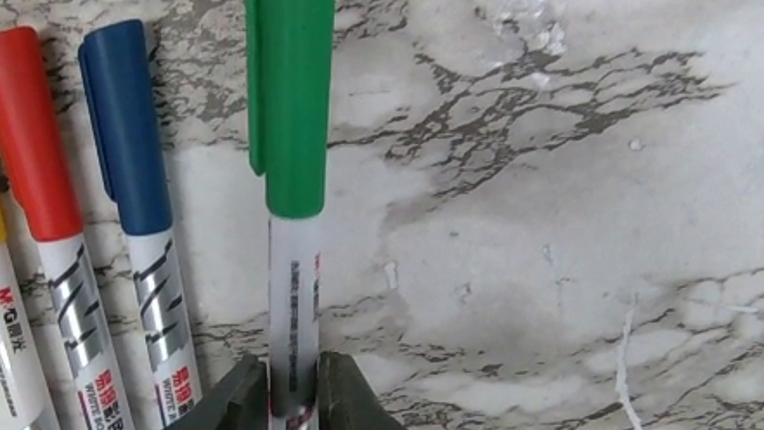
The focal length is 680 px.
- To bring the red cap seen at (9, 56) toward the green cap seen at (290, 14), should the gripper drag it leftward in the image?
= no
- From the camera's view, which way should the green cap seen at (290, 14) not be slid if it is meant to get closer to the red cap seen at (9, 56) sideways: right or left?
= right
